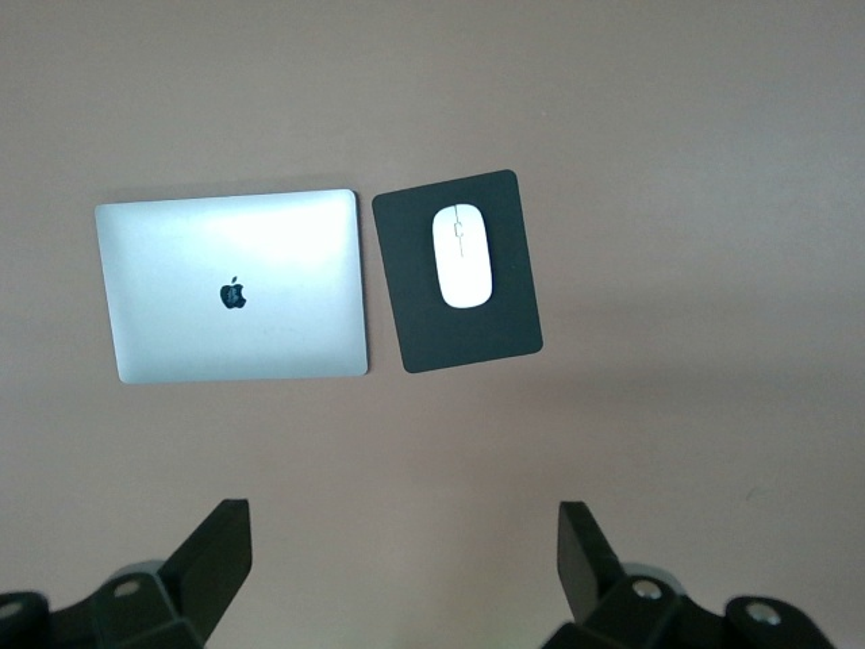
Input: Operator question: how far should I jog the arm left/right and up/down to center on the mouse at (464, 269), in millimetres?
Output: right: 40 millimetres and up: 92 millimetres
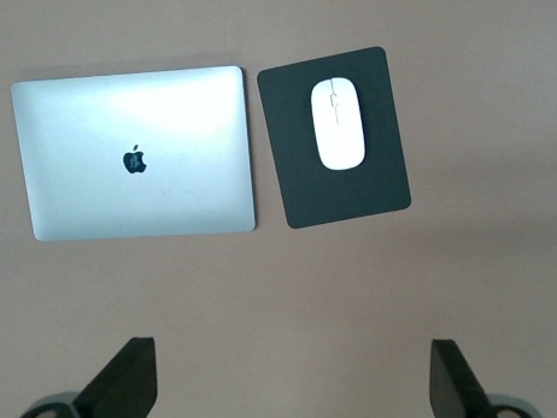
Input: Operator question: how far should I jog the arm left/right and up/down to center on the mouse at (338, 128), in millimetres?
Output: right: 29 millimetres and up: 98 millimetres
